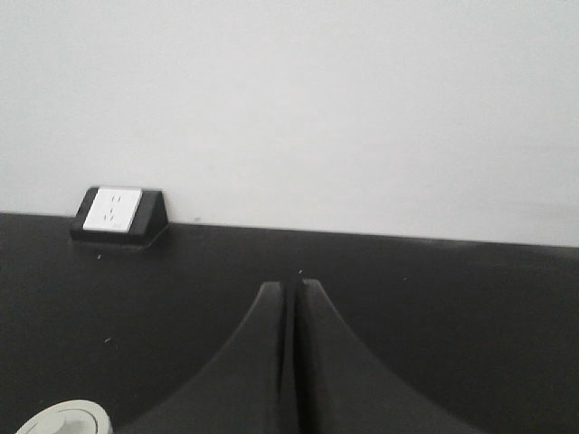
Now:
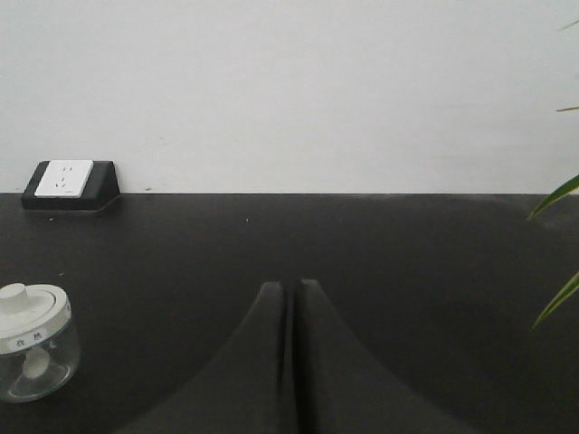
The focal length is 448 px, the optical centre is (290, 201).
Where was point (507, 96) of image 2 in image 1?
out of view
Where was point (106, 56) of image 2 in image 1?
[155, 85]
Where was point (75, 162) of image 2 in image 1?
[124, 190]
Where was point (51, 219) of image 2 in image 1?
[99, 256]
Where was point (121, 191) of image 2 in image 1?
[170, 220]
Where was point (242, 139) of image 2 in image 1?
[296, 174]
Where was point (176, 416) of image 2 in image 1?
on the gripper
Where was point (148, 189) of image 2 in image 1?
[197, 219]
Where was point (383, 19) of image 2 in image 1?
[467, 51]
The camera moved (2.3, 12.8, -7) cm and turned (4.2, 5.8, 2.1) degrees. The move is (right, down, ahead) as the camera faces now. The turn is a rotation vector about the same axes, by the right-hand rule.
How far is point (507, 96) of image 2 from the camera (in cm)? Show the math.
In image 1: out of view, so can't triangulate
Depth by eye: about 78.3 cm
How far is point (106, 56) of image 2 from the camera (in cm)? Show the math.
In image 1: (155, 85)
Lens distortion: small
Corrected for the turn = (155, 85) rotated by (-4.2, -5.8, -2.1) degrees = (103, 122)
Parallax in y = 122 - 56 = 66 px
Pixels from centre = 122 - 201 = -79 px
Depth = (focal length * move down - pixels from centre * move ahead) / parallax = (448 * 12.8 - (-79) * (-7)) / 66 = (5734.4 - 553) / 66 = 5181.4 / 66 = 78.5 cm
